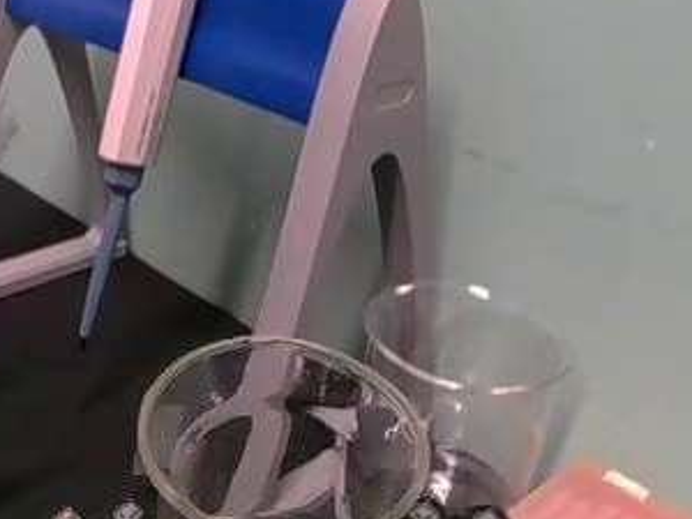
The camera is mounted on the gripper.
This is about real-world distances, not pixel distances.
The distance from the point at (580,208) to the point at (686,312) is 6 cm.
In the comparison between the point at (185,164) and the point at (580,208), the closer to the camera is the point at (580,208).
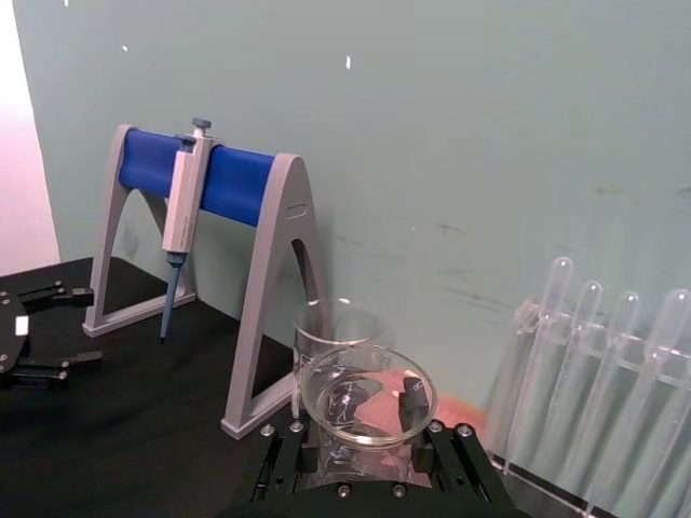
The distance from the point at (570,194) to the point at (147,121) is 60 cm.
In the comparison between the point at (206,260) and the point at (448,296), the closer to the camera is the point at (448,296).
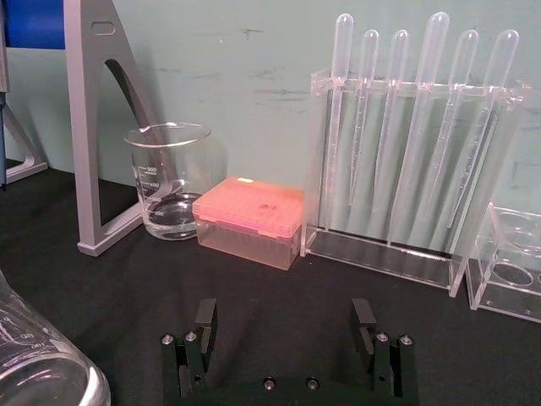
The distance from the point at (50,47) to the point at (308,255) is 34 cm.
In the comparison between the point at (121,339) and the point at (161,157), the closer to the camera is the point at (121,339).
